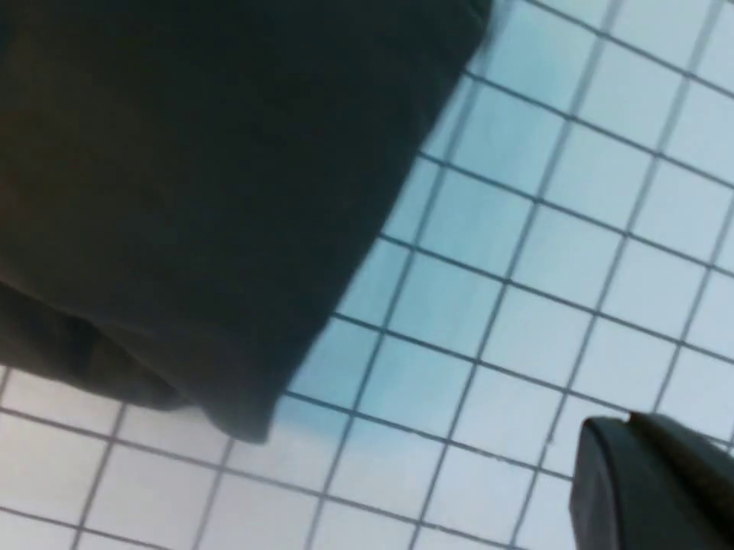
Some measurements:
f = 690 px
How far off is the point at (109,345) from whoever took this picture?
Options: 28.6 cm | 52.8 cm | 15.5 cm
28.6 cm
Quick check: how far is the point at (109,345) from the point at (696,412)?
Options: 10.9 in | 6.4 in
10.9 in
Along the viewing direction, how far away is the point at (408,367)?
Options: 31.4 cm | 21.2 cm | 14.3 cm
31.4 cm
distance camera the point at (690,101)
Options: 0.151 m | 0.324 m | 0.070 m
0.324 m
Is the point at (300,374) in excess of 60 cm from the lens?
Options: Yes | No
No
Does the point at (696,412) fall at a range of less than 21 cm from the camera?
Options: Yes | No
No
